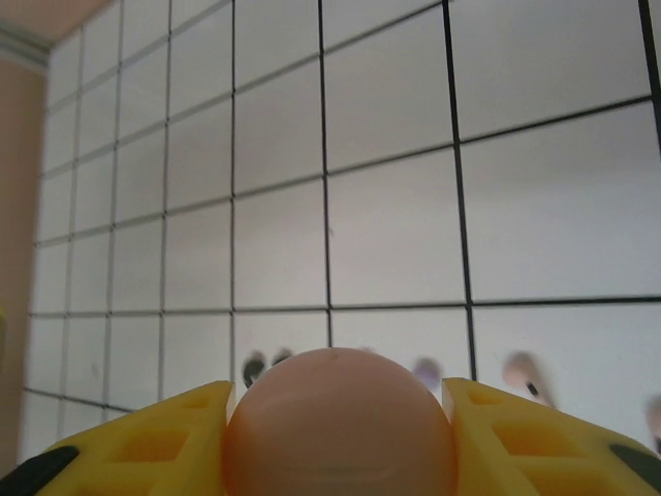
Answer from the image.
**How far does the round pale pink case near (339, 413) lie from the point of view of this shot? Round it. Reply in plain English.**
From the viewpoint of this photo, the round pale pink case near (339, 413) is 8cm away.

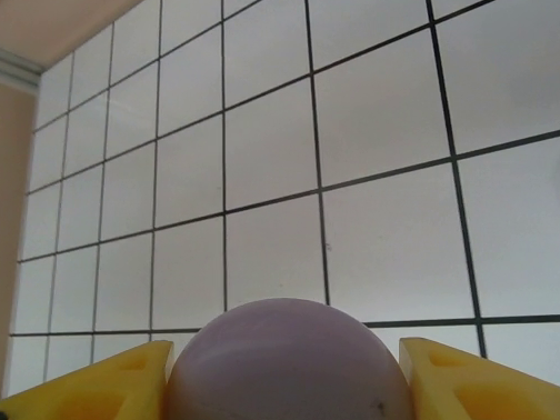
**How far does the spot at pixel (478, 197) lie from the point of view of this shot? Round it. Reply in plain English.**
From the viewpoint of this photo, the spot at pixel (478, 197) is 27cm away.

